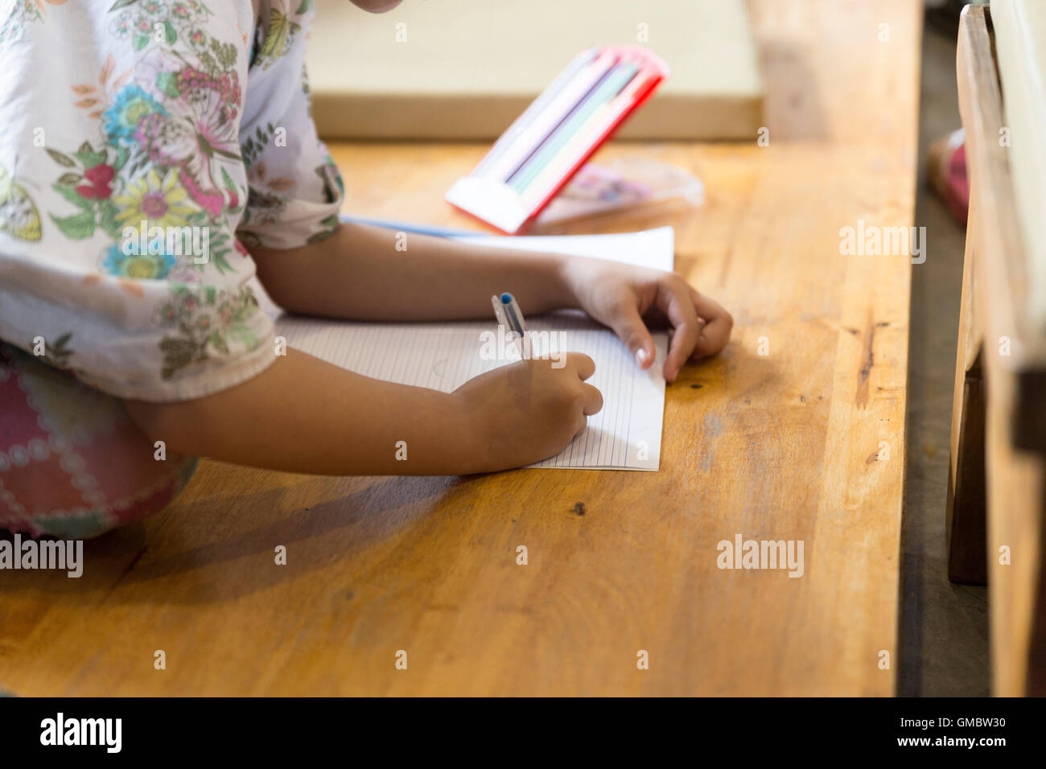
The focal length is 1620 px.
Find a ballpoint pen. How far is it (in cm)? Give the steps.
Position in the image: (512, 320)
Endpoints: (497, 294), (529, 355)
Span in the image = √((529 − 497)² + (355 − 294)²) = 69 px
Physical span ≈ 4.4 cm
Distance from the camera = focal length × physical span / span in the image = 1620 × 4.4 / 69 = 103.3 cm
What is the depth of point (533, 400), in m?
0.99
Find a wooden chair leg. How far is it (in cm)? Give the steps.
Position in the image: (968, 435)
Endpoints: (968, 583), (973, 197)
Span in the image = √((973 − 968)² + (583 − 197)²) = 386 px
Physical span ≈ 23.9 cm
Distance from the camera = focal length × physical span / span in the image = 1620 × 23.9 / 386 = 100.3 cm
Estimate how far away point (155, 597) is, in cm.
93.8
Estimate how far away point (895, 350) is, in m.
1.11
